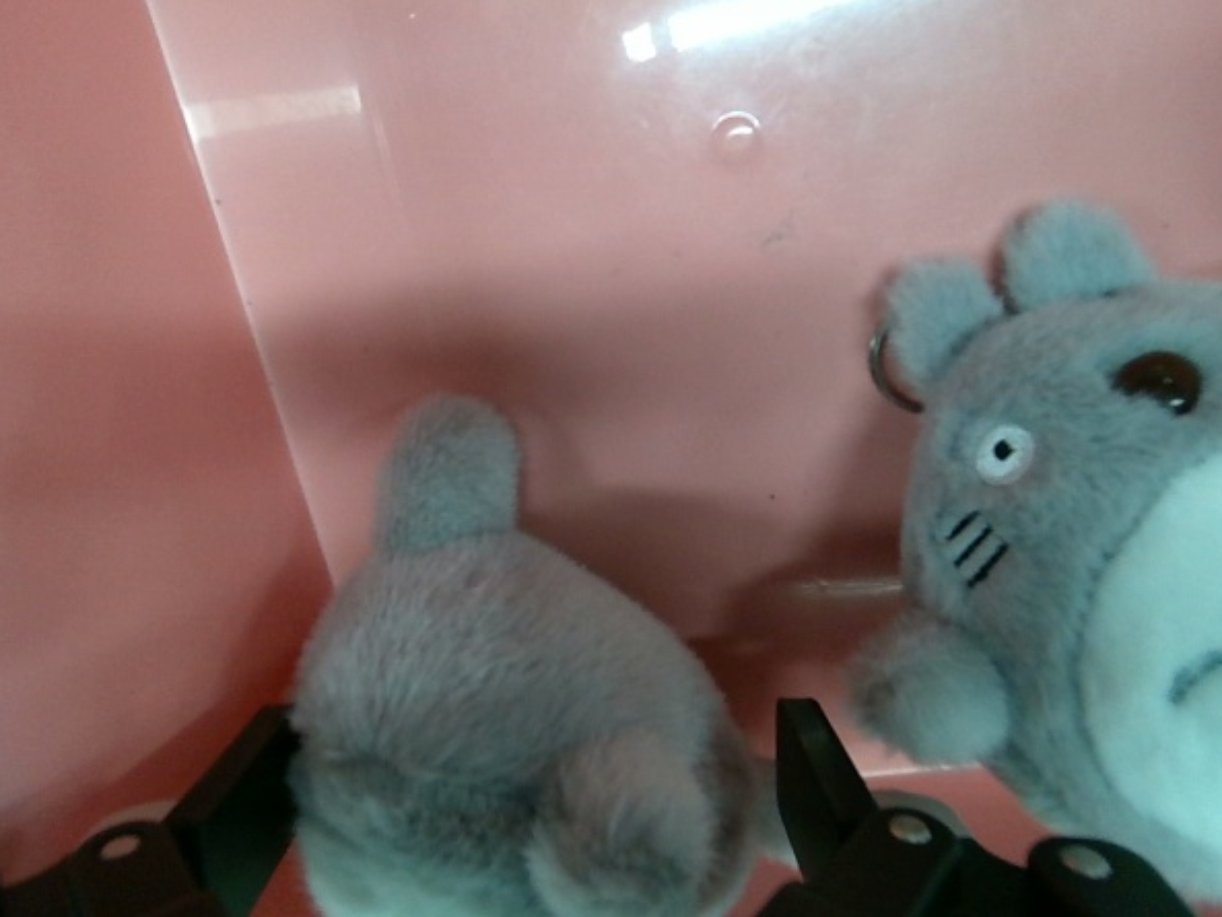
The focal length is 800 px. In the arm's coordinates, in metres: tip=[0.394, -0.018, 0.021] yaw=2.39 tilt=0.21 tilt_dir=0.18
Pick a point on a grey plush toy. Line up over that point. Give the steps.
Grey plush toy: pixel (522, 751)
Where the gripper would land: (541, 716)
Gap right in the picture ≈ 0.004 m
Gap up in the picture ≈ 0.019 m, ignoring height (the point only appears below the landing spot because of the viewpoint)
Picture right, in the arm's axes = (cos(yaw), sin(yaw)) = (cos(2.39), sin(2.39)) = (-0.731, 0.683)
Picture up, in the arm's axes = (-sin(yaw), cos(yaw)) = (-0.683, -0.731)
Move = gap right · picture right + gap up · picture up = 0.004 · (-0.731, 0.683) + 0.019 · (-0.683, -0.731) = (-0.016, -0.011) m
Goal = tip + move = (0.394, -0.018) + (-0.016, -0.011) = (0.378, -0.029) m
Distance to move = √((-0.016)² + (-0.011)²) = 0.019 m
Lined up before the move (within 0.02 m)? 0.019 < 0.02, so yes
